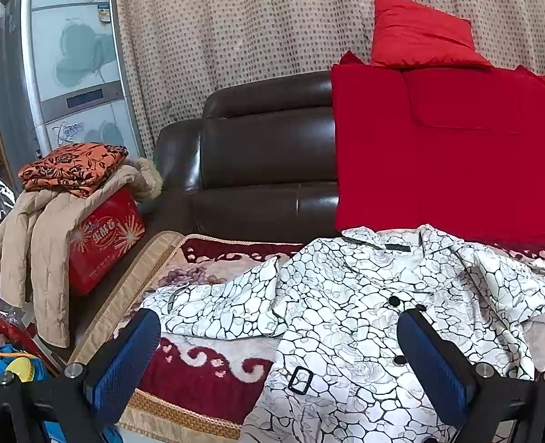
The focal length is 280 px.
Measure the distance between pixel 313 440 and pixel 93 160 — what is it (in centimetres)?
74.2

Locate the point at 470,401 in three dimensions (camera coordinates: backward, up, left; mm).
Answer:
(-51, -51, -56)

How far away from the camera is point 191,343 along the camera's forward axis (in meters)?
0.467

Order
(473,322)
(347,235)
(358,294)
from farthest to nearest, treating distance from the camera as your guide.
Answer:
(347,235)
(358,294)
(473,322)

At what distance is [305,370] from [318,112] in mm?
661

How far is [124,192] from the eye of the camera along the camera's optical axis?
0.696m

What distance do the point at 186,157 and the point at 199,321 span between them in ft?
2.163

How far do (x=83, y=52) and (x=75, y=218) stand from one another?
74.6cm

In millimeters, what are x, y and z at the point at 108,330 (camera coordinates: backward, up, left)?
(-535, -253, 387)

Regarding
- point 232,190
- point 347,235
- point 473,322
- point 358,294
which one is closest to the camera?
point 473,322

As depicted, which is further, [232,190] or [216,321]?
[232,190]

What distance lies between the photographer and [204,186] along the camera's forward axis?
3.083 ft

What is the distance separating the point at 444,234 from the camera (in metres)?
0.562

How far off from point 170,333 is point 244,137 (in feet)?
1.982

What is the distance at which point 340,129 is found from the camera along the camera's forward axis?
0.712 m

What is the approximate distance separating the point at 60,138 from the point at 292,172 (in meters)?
0.792

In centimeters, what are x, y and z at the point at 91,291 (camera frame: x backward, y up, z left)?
(-59.0, -17.6, 46.6)

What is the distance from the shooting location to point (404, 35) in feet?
2.132

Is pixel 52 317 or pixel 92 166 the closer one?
pixel 52 317

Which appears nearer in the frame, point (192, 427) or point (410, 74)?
point (192, 427)

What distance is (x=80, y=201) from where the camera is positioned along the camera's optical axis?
1.697 ft

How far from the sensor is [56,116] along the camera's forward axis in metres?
0.674

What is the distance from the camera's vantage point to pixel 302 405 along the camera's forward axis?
1.018ft
